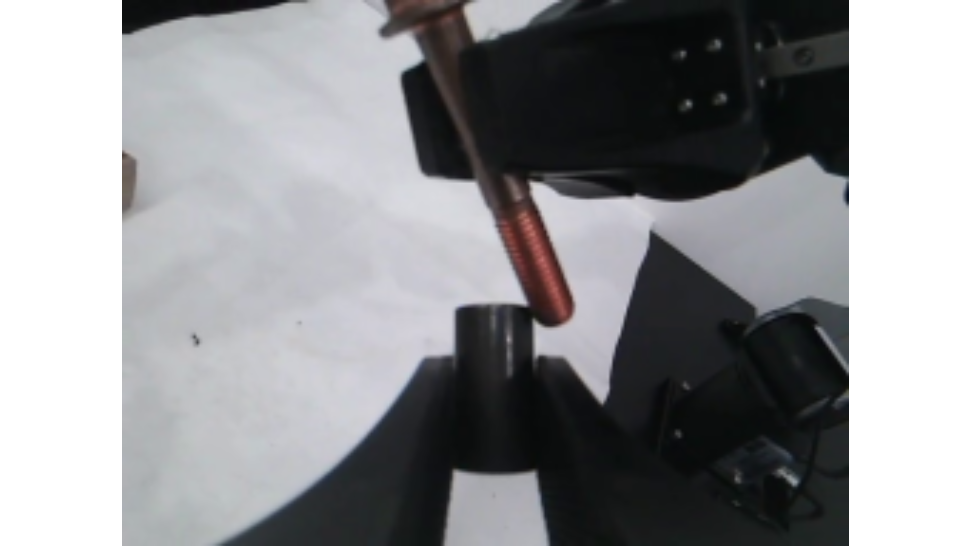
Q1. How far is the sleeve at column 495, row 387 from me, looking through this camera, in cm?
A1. 10.6cm

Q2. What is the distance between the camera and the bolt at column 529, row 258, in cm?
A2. 11.5cm

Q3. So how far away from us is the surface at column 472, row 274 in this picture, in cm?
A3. 56.4cm

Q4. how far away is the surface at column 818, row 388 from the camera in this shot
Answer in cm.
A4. 43.7cm

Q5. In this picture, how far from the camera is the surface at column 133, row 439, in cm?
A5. 32.9cm

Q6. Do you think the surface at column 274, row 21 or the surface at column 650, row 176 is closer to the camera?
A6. the surface at column 650, row 176

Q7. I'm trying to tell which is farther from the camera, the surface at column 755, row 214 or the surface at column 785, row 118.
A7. the surface at column 755, row 214

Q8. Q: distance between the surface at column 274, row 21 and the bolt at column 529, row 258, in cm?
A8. 71.1cm

